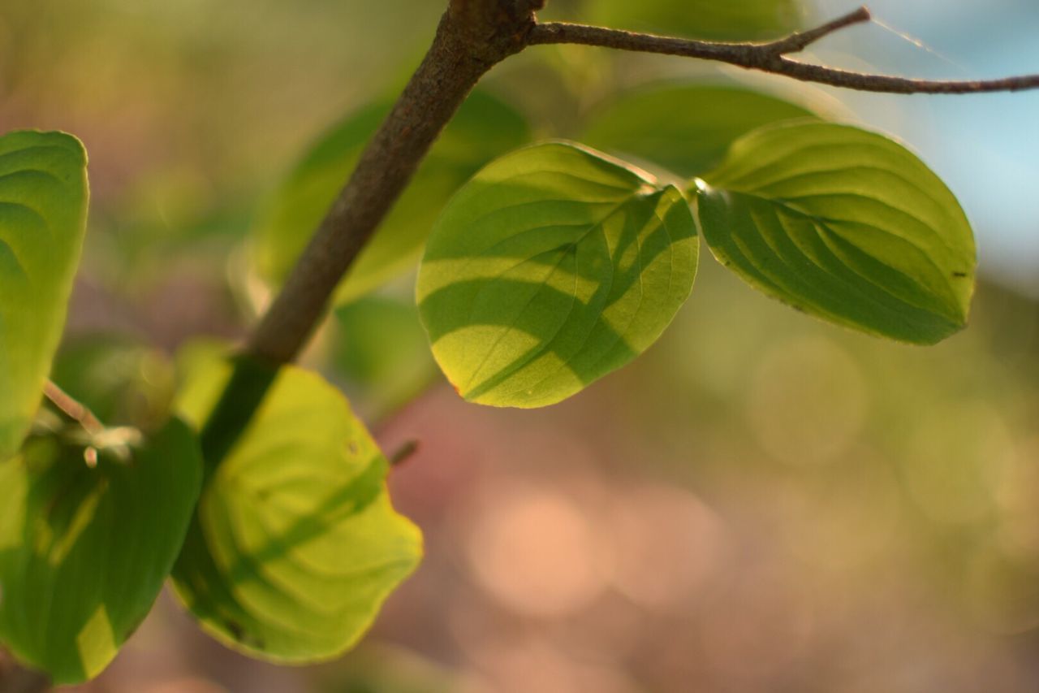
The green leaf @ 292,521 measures 5cm across.
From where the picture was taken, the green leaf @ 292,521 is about 22cm away.
